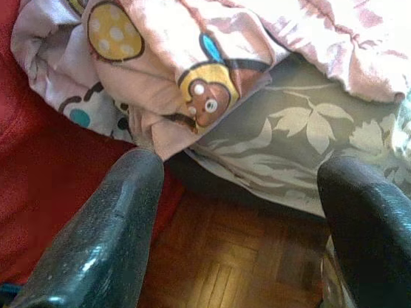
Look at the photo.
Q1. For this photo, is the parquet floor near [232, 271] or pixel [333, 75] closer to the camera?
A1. Pretty sure it's pixel [333, 75].

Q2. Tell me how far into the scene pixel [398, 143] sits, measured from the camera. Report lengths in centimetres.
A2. Estimated at 30.2 centimetres.

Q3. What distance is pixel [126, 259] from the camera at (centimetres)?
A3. Somewhere near 6.4 centimetres.

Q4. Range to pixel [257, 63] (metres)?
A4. 0.295 metres from the camera.

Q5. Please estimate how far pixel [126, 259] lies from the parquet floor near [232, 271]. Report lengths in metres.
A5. Best guess: 0.654 metres.

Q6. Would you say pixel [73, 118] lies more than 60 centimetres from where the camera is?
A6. No

